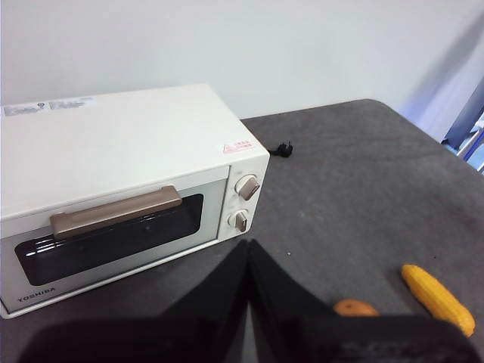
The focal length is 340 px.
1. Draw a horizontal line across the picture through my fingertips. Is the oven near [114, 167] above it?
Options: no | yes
yes
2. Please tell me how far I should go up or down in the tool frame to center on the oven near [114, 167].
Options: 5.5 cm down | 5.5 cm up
5.5 cm down
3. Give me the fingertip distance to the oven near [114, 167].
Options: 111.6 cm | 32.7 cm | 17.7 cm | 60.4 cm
32.7 cm
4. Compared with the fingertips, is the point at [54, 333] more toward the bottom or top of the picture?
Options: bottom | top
bottom
